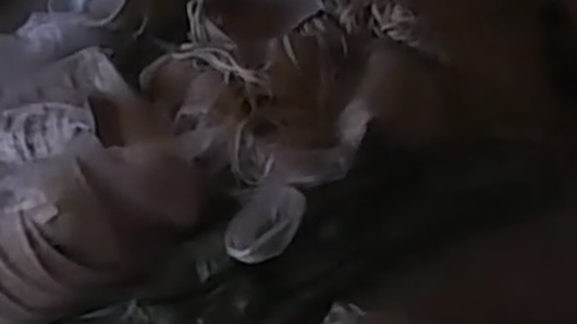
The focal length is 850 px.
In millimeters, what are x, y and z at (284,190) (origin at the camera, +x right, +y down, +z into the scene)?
(-4, 40, 1181)

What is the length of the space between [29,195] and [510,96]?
74.5 centimetres

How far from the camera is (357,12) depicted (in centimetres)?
138.9

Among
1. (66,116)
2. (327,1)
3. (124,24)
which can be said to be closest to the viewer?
(66,116)

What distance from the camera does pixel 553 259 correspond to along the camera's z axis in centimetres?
128.6

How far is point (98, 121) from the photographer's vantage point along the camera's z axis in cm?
123.2

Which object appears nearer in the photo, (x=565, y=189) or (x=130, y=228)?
(x=130, y=228)

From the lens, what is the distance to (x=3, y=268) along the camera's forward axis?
1.089 metres

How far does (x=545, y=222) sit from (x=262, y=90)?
477 mm

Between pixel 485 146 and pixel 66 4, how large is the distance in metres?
1.026

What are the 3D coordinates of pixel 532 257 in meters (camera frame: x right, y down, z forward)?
(0.381, 0.148, 1.295)

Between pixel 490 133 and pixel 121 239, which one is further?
pixel 490 133

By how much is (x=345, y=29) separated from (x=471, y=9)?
435 millimetres

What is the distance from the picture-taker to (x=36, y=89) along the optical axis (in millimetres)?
1378

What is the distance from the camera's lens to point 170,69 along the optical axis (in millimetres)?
1411

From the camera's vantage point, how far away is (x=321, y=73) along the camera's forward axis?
131.2 cm

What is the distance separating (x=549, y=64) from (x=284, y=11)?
470 mm

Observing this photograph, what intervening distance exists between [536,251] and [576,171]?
5.49 inches

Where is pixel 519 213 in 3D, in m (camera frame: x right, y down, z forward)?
(0.358, 0.080, 1.291)

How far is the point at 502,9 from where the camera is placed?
1.686 metres

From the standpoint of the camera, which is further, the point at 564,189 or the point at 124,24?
the point at 124,24

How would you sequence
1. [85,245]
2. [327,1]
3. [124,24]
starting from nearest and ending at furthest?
[85,245] → [327,1] → [124,24]

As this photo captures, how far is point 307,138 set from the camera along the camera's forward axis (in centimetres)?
118.6
